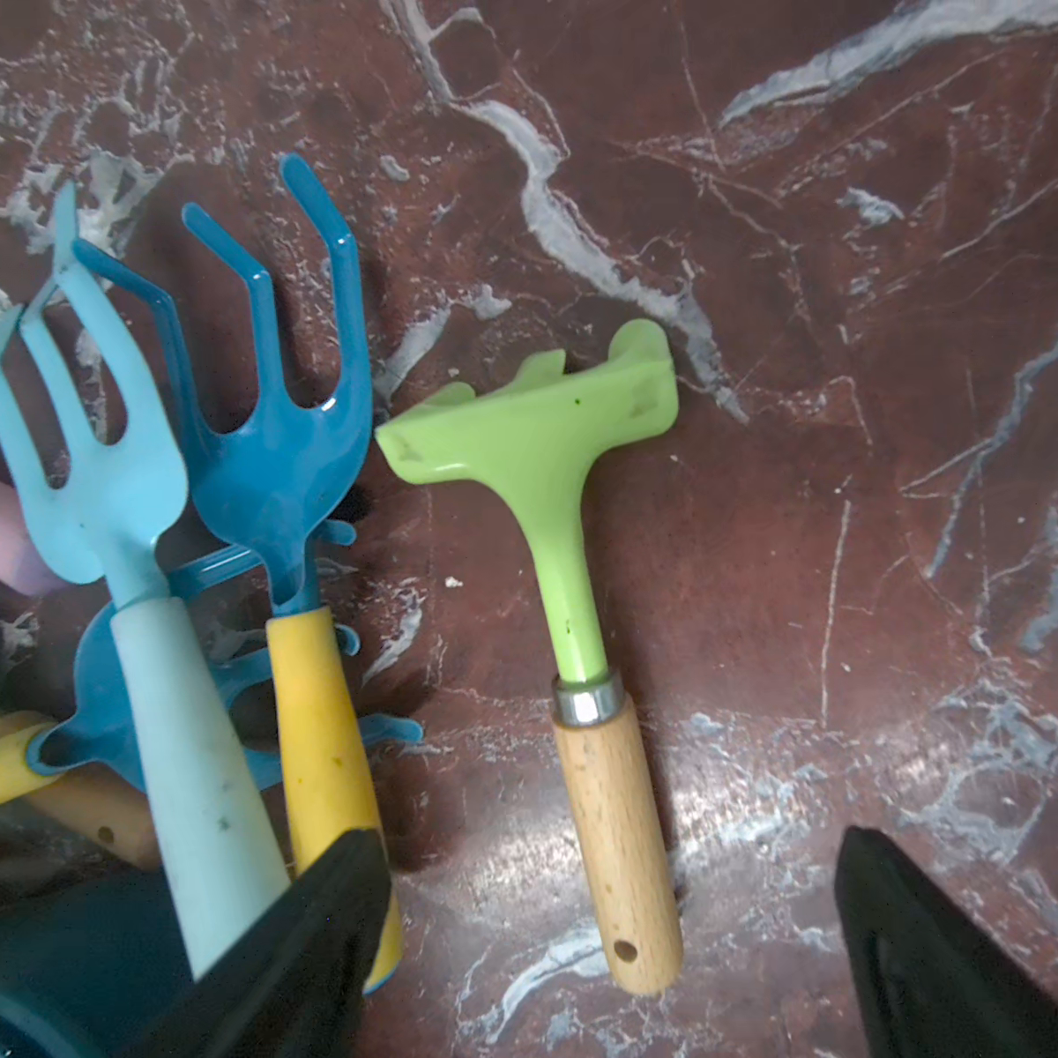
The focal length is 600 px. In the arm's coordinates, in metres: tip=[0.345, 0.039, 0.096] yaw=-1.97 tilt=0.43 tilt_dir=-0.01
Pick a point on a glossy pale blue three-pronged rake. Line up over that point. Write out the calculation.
Glossy pale blue three-pronged rake: pixel (96, 519)
Going straight down, the gripper lands at: (660, 682)
Error right in the picture ≈ -0.166 m
Error up in the picture ≈ 0.045 m
Picture right, in the arm's axes = (cos(yaw), sin(yaw)) = (cos(-1.97), sin(-1.97)) = (-0.389, -0.921)
Picture up, in the arm's axes = (-sin(yaw), cos(yaw)) = (0.921, -0.389)
Move = error right · picture right + error up · picture up = -0.166 · (-0.389, -0.921) + 0.045 · (0.921, -0.389) = (0.106, 0.135) m
Goal = tip + move = (0.345, 0.039) + (0.106, 0.135) = (0.451, 0.174) m
Distance to move = √(0.106² + 0.135²) = 0.172 m
Already lined up (within 0.02 m)? 0.172 ≥ 0.02, so no
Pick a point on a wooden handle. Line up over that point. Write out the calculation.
Wooden handle: pixel (601, 755)
Going straight down, the gripper lands at: (660, 682)
Error right in the picture ≈ -0.012 m
Error up in the picture ≈ -0.010 m
Picture right, in the arm's axes = (cos(yaw), sin(yaw)) = (cos(-1.97), sin(-1.97)) = (-0.389, -0.921)
Picture up, in the arm's axes = (-sin(yaw), cos(yaw)) = (0.921, -0.389)
Move = error right · picture right + error up · picture up = -0.012 · (-0.389, -0.921) + (-0.010) · (0.921, -0.389) = (-0.005, 0.015) m
Goal = tip + move = (0.345, 0.039) + (-0.005, 0.015) = (0.340, 0.054) m
Distance to move = √((-0.005)² + 0.015²) = 0.016 m
Already lined up (within 0.02 m)? 0.016 < 0.02, so yes
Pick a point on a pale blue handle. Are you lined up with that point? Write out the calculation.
Pale blue handle: pixel (226, 872)
Going straight down, the gripper lands at: (660, 682)
Error right in the picture ≈ -0.109 m
Error up in the picture ≈ -0.040 m
Picture right, in the arm's axes = (cos(yaw), sin(yaw)) = (cos(-1.97), sin(-1.97)) = (-0.389, -0.921)
Picture up, in the arm's axes = (-sin(yaw), cos(yaw)) = (0.921, -0.389)
Move = error right · picture right + error up · picture up = -0.109 · (-0.389, -0.921) + (-0.040) · (0.921, -0.389) = (0.006, 0.116) m
Goal = tip + move = (0.345, 0.039) + (0.006, 0.116) = (0.351, 0.155) m
Distance to move = √(0.006² + 0.116²) = 0.116 m
Lined up (within 0.02 m)? 0.116 ≥ 0.02, so no
